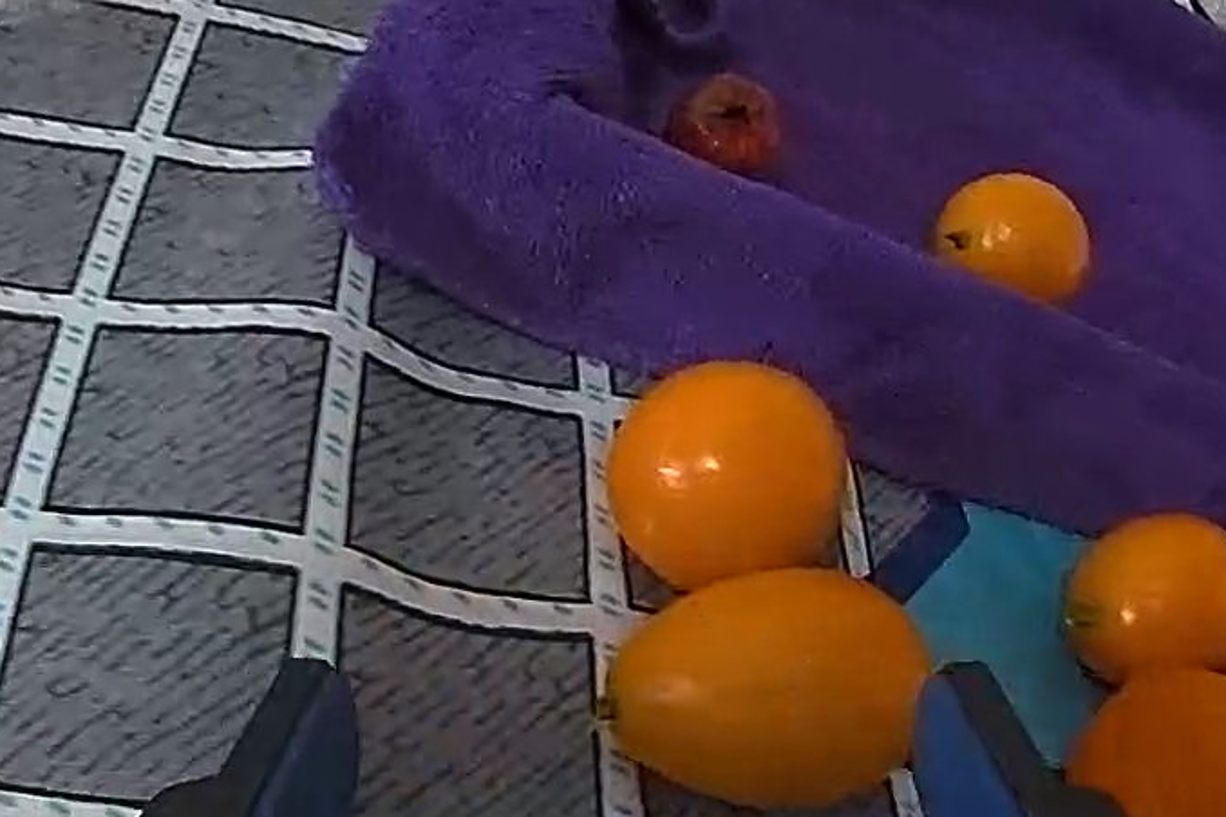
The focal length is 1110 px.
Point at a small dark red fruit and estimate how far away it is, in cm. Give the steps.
Position in the image: (729, 123)
Edges: (683, 99), (780, 147)
Size in the image = √((780 − 683)² + (147 − 99)²) = 108 px
Physical size ≈ 2.1 cm
Depth = focal length × physical size ÷ size in the image = 1110 × 2.1 ÷ 108 = 21.6 cm
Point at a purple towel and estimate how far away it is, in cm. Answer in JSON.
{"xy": [930, 42], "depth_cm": 30.4}
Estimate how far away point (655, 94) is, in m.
0.227
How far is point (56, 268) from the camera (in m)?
0.157
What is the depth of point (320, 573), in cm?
13.8
